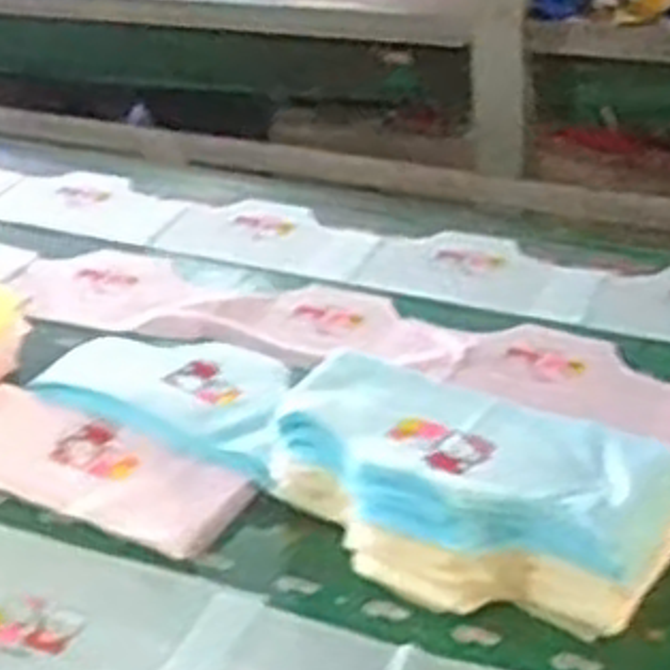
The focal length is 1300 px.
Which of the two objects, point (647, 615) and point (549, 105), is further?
point (549, 105)

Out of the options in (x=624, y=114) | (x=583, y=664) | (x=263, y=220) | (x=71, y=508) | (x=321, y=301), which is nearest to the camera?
(x=583, y=664)

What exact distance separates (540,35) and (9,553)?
1.386 m

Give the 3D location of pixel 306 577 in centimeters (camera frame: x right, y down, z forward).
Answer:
(-2.4, 19.5, 107.6)

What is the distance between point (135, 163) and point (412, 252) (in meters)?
0.560

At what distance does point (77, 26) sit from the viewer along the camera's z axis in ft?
9.281

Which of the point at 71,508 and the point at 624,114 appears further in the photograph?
the point at 624,114

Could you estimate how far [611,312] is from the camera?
4.814 ft

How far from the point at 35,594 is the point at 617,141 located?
151.6 cm

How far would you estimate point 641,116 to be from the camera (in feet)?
7.299

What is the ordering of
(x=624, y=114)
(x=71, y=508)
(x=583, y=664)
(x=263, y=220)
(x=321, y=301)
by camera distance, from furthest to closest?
(x=624, y=114) > (x=263, y=220) > (x=321, y=301) > (x=71, y=508) > (x=583, y=664)

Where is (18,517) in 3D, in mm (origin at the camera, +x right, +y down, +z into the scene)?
(-278, 159, 1156)

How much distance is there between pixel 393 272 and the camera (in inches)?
60.60

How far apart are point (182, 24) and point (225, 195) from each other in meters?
0.984

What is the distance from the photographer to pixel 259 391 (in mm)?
1291

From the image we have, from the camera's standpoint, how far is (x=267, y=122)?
272.1 centimetres

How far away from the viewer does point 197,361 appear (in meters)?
1.325

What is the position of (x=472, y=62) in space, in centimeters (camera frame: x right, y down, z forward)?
(22.4, -44.2, 209.5)

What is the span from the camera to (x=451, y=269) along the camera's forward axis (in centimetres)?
154.5

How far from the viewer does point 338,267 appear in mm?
1563

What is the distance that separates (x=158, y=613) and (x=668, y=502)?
40.9 cm

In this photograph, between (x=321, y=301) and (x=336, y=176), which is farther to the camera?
(x=336, y=176)

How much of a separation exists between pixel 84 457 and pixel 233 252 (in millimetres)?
482
